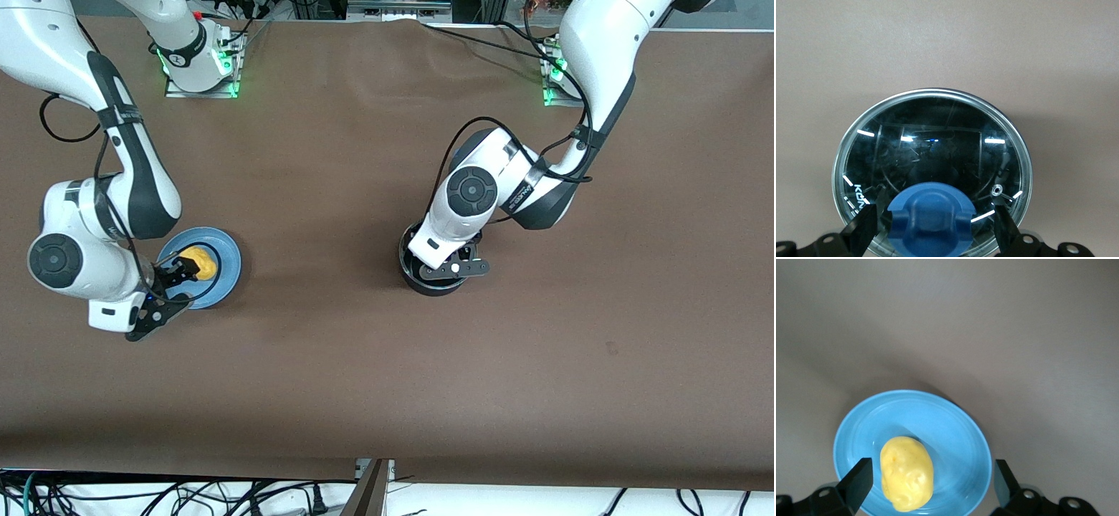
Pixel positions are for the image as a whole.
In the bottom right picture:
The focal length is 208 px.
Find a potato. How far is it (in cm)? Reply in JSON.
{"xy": [906, 473], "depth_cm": 22.3}
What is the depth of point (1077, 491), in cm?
27.3
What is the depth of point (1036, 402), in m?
0.25
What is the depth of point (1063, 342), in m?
0.23
